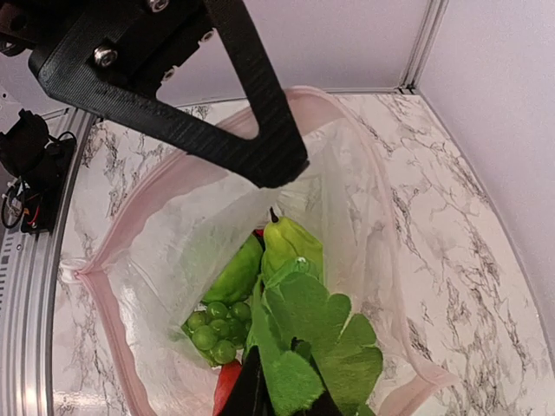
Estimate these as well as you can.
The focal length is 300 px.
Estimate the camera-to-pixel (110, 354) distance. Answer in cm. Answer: about 29.3 cm
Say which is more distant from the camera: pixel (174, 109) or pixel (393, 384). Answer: pixel (393, 384)
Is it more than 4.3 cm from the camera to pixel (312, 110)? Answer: yes
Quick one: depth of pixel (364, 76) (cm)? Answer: about 61.7 cm
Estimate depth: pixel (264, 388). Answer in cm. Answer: about 7.2 cm
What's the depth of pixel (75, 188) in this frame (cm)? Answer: about 42.4 cm
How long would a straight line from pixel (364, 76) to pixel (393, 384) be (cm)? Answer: about 60.6 cm
